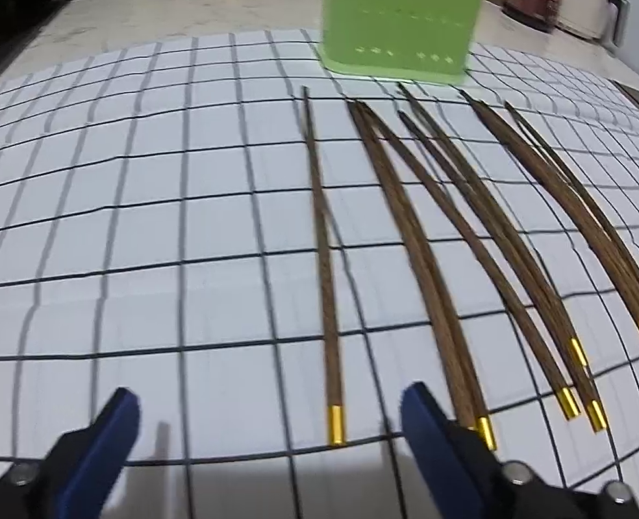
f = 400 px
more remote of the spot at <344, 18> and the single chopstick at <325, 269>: the spot at <344, 18>
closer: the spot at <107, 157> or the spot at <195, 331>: the spot at <195, 331>
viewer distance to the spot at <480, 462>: 7.3 centimeters
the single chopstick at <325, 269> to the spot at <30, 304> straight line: 15.1 centimeters
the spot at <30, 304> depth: 16.2 centimeters
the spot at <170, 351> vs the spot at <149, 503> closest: the spot at <149, 503>
